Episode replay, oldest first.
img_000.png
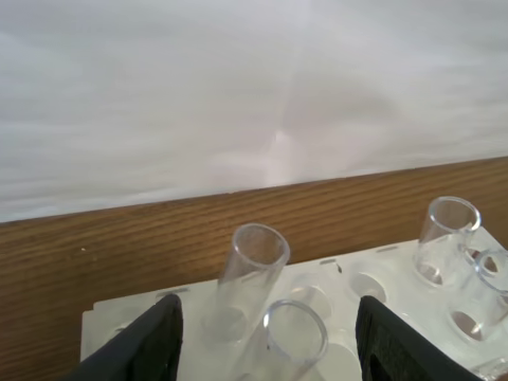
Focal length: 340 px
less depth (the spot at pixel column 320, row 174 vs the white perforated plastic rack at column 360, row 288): white perforated plastic rack at column 360, row 288
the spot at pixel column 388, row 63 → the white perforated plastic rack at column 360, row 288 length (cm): 20.2
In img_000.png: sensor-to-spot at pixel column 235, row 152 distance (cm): 27.2
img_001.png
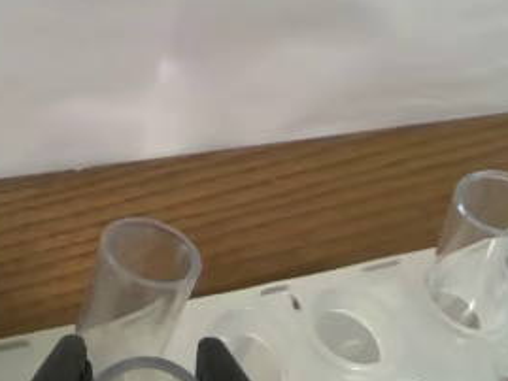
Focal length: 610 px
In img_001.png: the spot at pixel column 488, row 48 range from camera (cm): 36.2
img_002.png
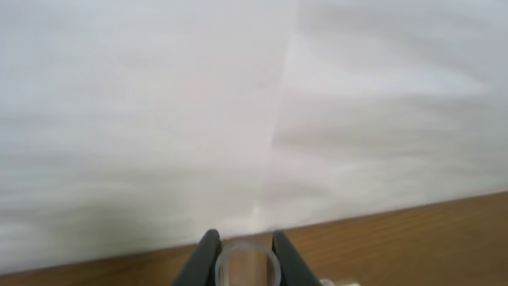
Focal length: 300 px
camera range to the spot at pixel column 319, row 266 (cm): 40.2
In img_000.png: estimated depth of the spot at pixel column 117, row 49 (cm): 20.0
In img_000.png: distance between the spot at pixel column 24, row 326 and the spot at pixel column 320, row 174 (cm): 24.5
